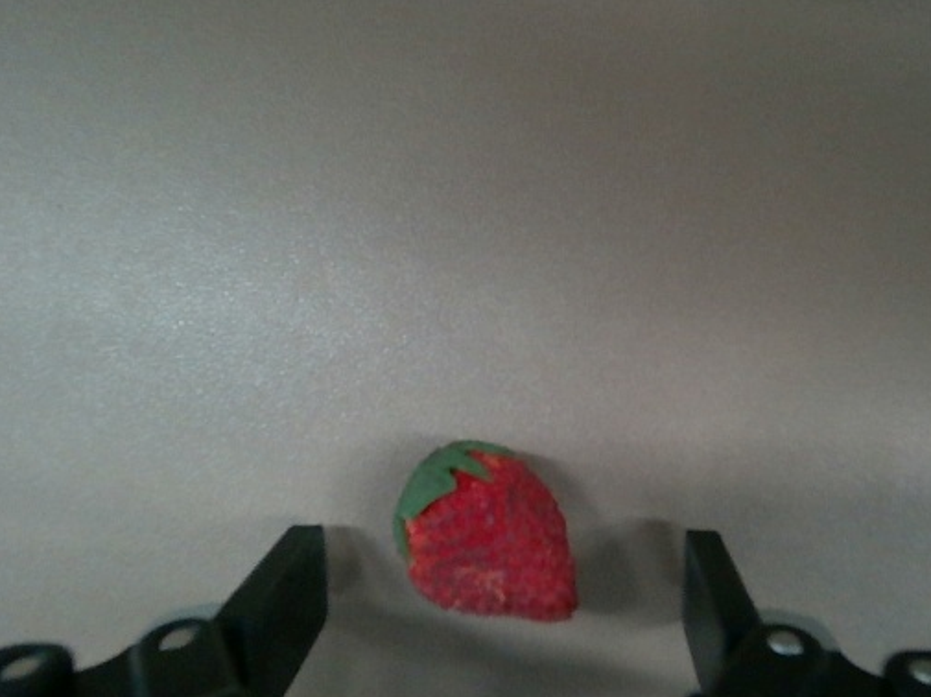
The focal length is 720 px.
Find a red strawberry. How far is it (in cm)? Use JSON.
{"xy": [476, 522], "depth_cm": 13.6}
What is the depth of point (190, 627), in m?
0.108
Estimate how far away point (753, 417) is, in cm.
15.8
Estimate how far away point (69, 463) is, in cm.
15.3
